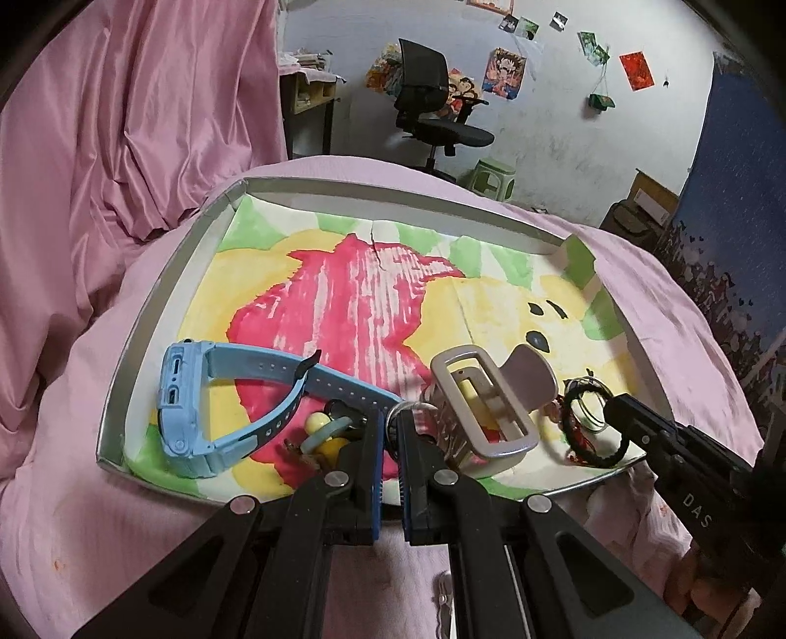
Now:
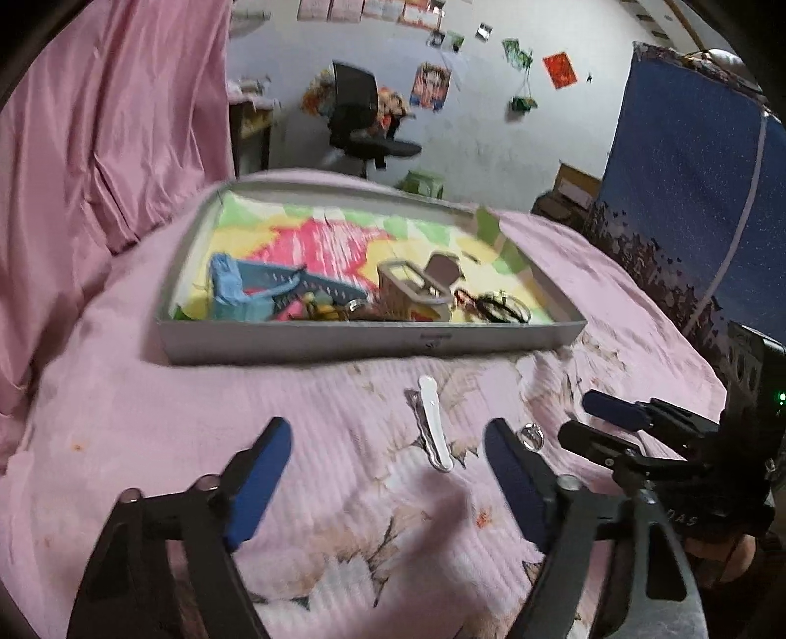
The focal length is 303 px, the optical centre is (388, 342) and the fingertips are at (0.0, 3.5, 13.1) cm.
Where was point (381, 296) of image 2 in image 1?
[433, 399]
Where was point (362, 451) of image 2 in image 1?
out of view
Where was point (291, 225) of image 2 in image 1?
[322, 248]
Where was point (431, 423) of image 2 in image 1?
[455, 631]
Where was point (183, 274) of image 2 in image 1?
[156, 337]
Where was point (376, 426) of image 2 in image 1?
out of view
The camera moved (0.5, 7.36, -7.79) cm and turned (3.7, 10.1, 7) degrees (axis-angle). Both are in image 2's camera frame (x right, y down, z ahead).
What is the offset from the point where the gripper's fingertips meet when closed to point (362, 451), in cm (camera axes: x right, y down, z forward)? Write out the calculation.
Match in image 1: out of view, so can't triangulate
Depth by eye ≈ 12.9 cm
Right of the camera ≈ -1.2 cm
Down from the camera ≈ 4.9 cm
From the fingertips = (right, down, depth) - fingertips = (-1.2, 4.9, 12.9) - (0.0, 3.5, 13.1) = (-1.2, 1.4, -0.2) cm
Would the fingertips close on that exact spot? maybe
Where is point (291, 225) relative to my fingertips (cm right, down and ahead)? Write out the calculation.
Match in image 1: (322, 248)
Lens distortion: too large to triangulate
Depth by eye ≈ 29.2 cm
Right of the camera ≈ -10.3 cm
Down from the camera ≈ -12.4 cm
From the fingertips = (right, down, depth) - fingertips = (-10.3, -12.4, 29.2) - (0.0, 3.5, 13.1) = (-10.3, -15.9, 16.1) cm
Would the fingertips close on that exact spot? no
